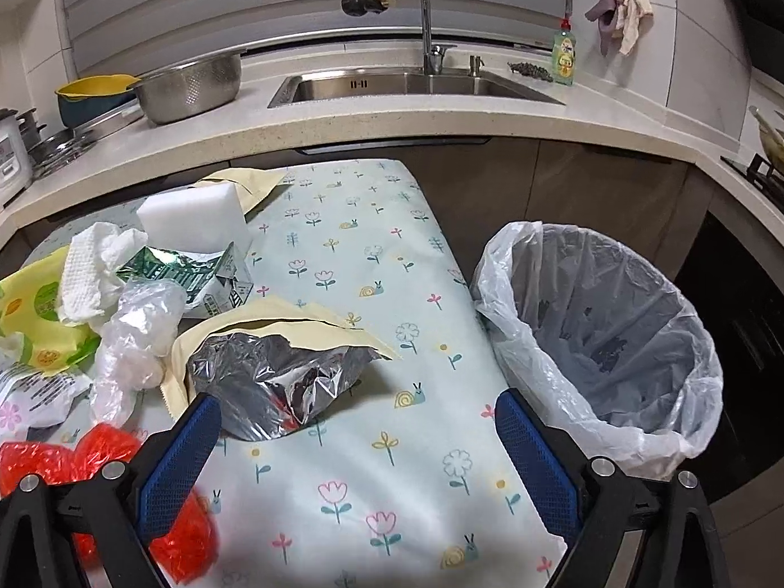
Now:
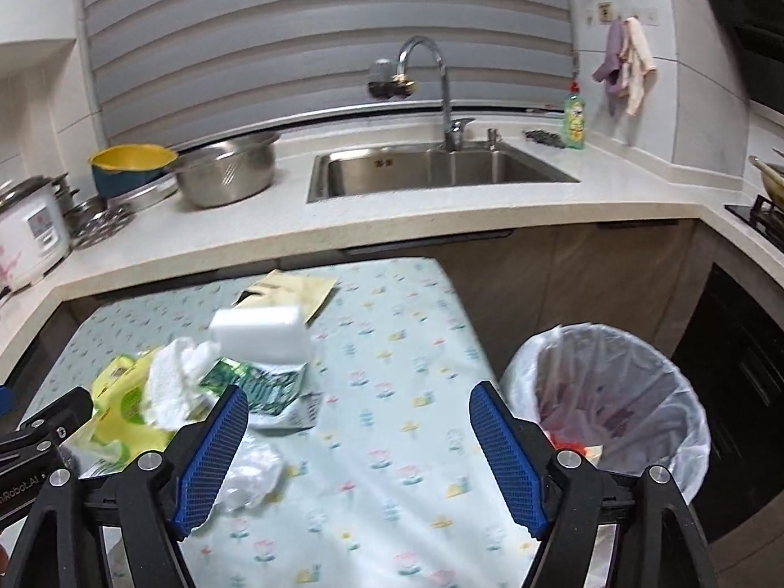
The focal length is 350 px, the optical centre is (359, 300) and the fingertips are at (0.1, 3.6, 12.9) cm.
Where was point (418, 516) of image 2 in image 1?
[354, 431]
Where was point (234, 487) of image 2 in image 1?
[129, 368]
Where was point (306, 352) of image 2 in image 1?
[240, 238]
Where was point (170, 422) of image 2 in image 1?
[77, 311]
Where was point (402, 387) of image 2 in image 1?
[347, 275]
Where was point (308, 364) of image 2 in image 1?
[234, 244]
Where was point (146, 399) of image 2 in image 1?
[60, 293]
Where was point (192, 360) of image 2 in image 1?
[112, 247]
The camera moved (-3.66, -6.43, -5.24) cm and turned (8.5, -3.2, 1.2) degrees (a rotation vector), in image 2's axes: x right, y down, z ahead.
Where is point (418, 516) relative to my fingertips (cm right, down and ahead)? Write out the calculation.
In image 1: (354, 431)
Lens distortion: too large to triangulate
Depth by eye ≈ 22.9 cm
Right of the camera ≈ 4.5 cm
Down from the camera ≈ 16.6 cm
Offset = (right, down, depth) - fingertips = (4.5, 16.6, 22.9) - (0.1, 3.6, 12.9) = (4.4, 13.0, 10.0) cm
Between the fingers? no
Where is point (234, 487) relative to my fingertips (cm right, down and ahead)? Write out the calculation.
In image 1: (129, 368)
Lens distortion: too large to triangulate
Depth by eye ≈ 23.8 cm
Right of the camera ≈ -10.0 cm
Down from the camera ≈ 15.1 cm
Offset = (right, down, depth) - fingertips = (-10.0, 15.1, 23.8) - (0.1, 3.6, 12.9) = (-10.1, 11.5, 10.9) cm
Between the fingers? no
